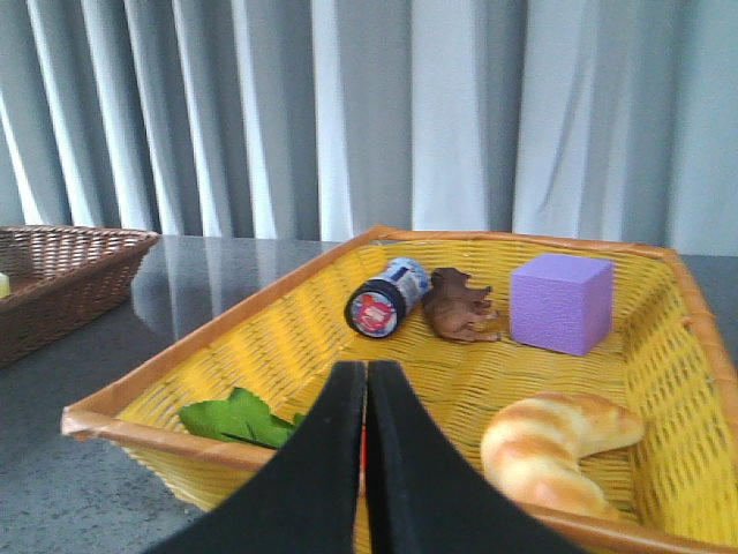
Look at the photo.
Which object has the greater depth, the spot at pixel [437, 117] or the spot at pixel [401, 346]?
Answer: the spot at pixel [437, 117]
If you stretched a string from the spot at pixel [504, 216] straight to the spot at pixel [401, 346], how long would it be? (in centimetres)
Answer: 35.5 centimetres
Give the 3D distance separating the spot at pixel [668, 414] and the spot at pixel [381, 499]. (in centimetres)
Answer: 28.9 centimetres
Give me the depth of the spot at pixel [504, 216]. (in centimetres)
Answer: 75.7 centimetres
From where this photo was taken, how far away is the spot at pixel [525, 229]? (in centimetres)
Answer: 73.0 centimetres
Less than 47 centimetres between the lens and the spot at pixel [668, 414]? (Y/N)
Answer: Y
